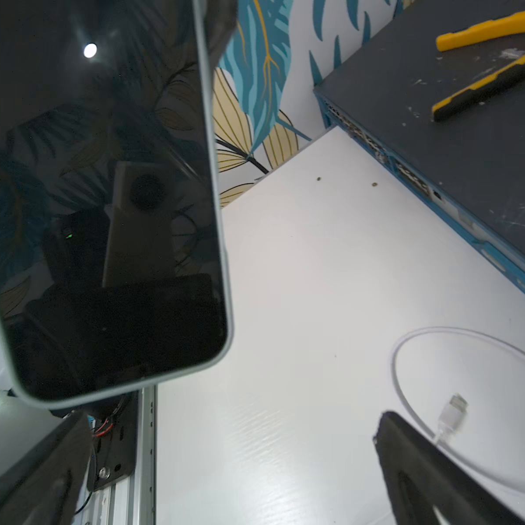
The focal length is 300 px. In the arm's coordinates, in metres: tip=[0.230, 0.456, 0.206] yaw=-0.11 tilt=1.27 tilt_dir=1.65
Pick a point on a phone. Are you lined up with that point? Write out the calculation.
Phone: pixel (65, 92)
Going straight down, the gripper lands at: (370, 498)
Error right in the image: about -0.003 m
Error up in the image: about 0.059 m
Image right, in the arm's axes = (cos(yaw), sin(yaw)) = (cos(-0.11), sin(-0.11)) = (0.994, -0.110)
Image up, in the arm's axes = (-sin(yaw), cos(yaw)) = (0.110, 0.994)
Move = error right * image right + error up * image up = -0.003 * (0.994, -0.110) + 0.059 * (0.110, 0.994) = (0.004, 0.059) m
Goal = tip + move = (0.230, 0.456) + (0.004, 0.059) = (0.234, 0.515) m
Distance to move = sqrt(0.004^2 + 0.059^2) = 0.059 m
Lined up (within 0.02 m)? 0.059 >= 0.02, so no
